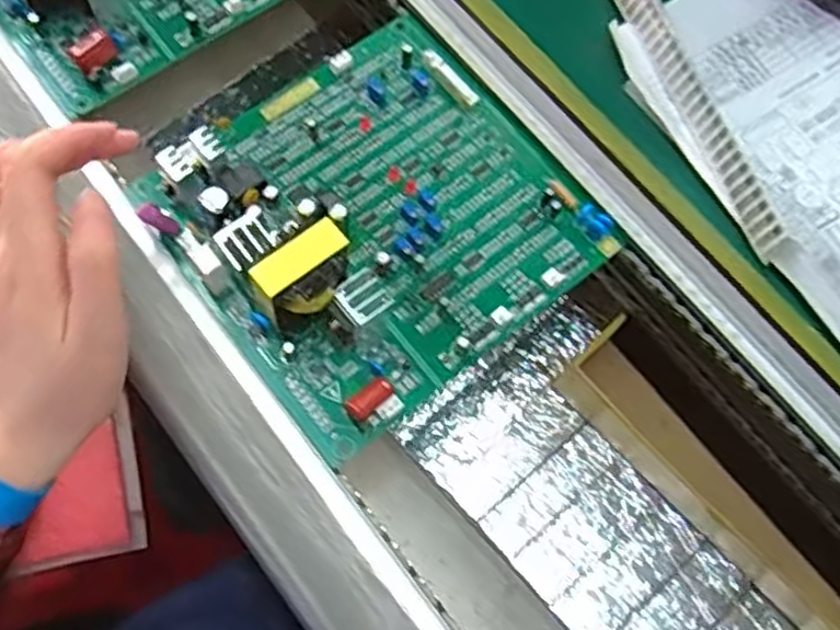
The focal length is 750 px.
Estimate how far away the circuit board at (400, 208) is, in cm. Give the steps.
Edge pixels: (234, 340), (517, 125)
Actual size ≈ 17.0 cm
Apparent size = √((517 - 234)² + (340 - 125)²) = 355 px
Depth = focal length · actual size / apparent size = 750 · 17.0 / 355 = 35.9 cm
